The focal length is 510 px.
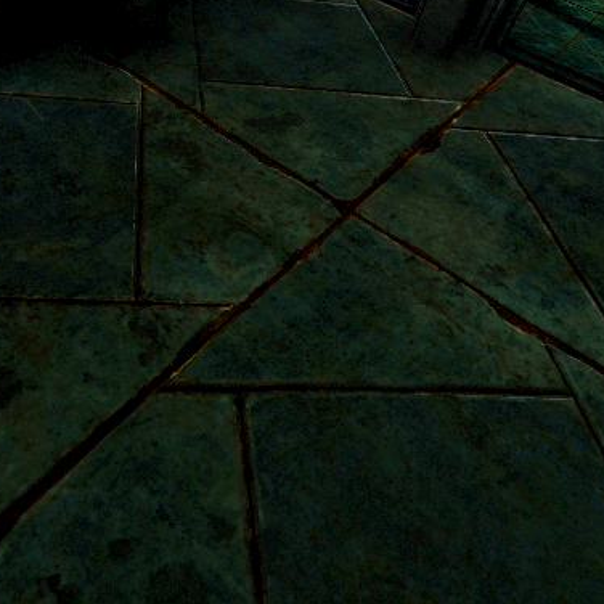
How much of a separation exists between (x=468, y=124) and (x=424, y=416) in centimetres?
363

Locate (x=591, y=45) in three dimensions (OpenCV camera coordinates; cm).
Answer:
(424, -384, 809)

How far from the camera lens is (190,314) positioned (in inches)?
140

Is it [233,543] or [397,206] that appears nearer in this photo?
[233,543]

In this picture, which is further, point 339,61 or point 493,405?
point 339,61

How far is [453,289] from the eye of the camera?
425cm

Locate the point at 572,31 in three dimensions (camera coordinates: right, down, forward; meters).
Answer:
(4.10, -4.20, 8.33)

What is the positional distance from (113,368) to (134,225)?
4.15 ft

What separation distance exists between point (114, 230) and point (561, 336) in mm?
3504

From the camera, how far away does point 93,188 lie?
13.3 feet

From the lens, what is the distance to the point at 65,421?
293 centimetres

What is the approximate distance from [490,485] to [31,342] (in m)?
2.99

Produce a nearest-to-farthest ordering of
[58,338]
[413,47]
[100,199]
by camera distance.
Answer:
[58,338] → [100,199] → [413,47]

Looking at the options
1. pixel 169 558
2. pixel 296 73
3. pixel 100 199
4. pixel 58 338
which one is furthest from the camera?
pixel 296 73

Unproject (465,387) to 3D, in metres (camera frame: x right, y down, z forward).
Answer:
(1.08, 0.57, 3.73)

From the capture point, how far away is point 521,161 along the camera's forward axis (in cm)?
553

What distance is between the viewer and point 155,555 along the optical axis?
2.67 meters

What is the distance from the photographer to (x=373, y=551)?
2.96 m

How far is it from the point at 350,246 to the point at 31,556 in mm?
3050

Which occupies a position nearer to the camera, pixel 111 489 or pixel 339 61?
pixel 111 489

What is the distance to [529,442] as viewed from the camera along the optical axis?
11.8 feet

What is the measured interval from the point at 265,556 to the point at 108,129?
378 cm

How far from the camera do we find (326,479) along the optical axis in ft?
10.2
